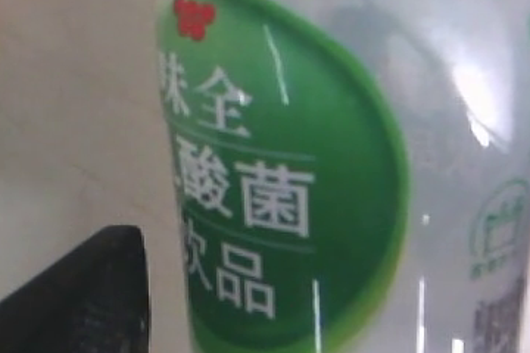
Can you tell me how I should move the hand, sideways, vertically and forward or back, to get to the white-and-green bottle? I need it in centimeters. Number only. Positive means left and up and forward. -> (0.2, 5.2, -1.9)
